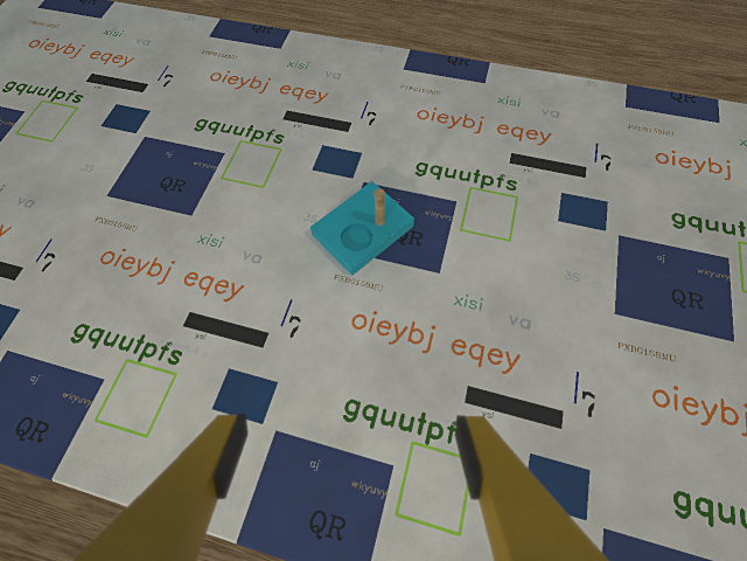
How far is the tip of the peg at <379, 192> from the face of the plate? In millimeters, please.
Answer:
about 43 millimetres
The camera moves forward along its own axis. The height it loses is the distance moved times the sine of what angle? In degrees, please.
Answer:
about 65 deg
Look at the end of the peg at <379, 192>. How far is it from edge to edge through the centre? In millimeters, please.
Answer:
about 8 millimetres
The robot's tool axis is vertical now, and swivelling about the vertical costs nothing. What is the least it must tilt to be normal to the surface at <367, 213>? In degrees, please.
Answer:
about 0 deg
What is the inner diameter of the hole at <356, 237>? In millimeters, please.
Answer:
about 29 millimetres
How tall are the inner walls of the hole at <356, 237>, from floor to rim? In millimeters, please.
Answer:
about 6 millimetres
